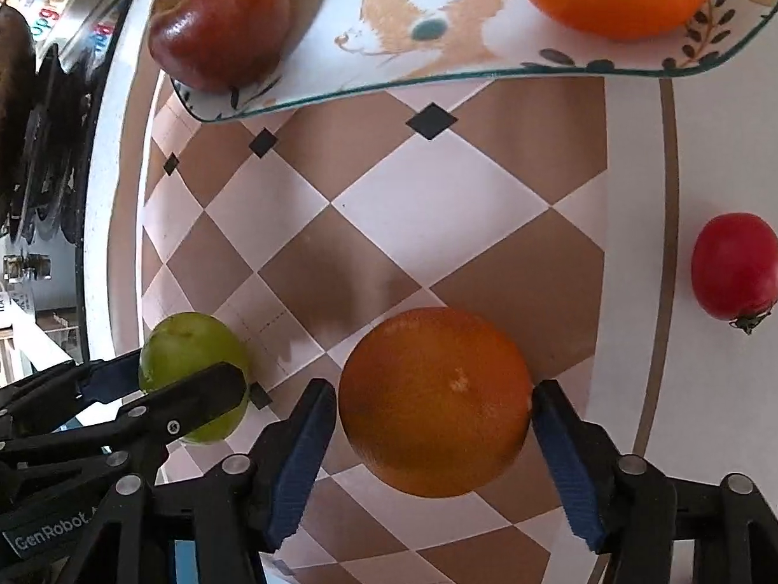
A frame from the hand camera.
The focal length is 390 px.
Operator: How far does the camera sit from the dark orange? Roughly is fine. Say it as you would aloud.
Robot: four inches
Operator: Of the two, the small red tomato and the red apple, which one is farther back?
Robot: the red apple
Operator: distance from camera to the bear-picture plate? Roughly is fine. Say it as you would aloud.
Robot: five inches
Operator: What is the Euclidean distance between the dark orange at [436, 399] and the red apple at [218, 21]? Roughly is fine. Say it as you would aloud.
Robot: six inches
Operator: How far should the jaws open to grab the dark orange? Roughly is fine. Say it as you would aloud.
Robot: two inches
